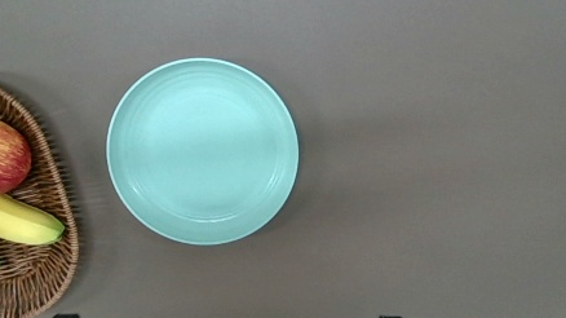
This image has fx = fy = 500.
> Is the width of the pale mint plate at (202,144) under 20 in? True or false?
true
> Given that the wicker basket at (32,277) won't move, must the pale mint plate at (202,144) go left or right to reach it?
left
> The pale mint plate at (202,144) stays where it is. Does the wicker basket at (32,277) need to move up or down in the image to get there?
up
